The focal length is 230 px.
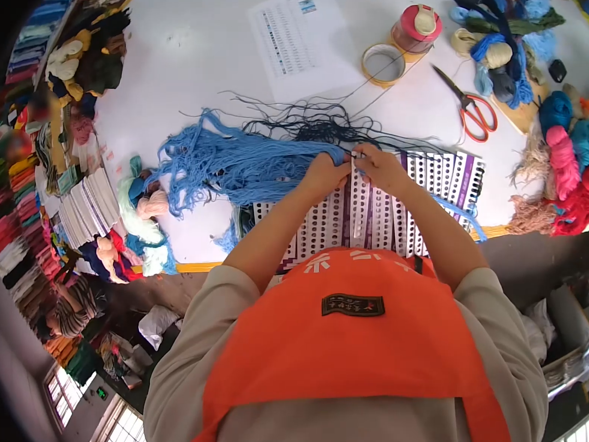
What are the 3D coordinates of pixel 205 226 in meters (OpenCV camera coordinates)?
(-0.295, 0.017, 0.722)

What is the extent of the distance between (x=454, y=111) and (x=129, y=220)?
3.408 feet

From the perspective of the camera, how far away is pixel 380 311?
19.6cm

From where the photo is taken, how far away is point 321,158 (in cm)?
43.7

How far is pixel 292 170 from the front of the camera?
1.664ft

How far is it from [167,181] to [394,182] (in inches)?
26.52

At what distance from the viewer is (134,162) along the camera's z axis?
676mm

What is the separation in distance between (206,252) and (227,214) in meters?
0.204

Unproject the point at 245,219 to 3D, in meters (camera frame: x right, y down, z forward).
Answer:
(-0.129, -0.005, 0.601)

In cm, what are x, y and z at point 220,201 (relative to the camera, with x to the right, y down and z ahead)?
(-21.9, -5.8, 65.8)

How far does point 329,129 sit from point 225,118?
10.68 inches

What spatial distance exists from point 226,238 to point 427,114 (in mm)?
651

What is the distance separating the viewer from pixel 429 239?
1.113 feet

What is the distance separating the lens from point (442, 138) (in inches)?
16.57

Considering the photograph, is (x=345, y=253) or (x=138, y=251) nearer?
(x=345, y=253)

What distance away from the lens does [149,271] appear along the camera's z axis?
861 mm

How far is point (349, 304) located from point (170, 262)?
2.848ft

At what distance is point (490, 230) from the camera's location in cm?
46.4

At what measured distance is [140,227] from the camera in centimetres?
70.9
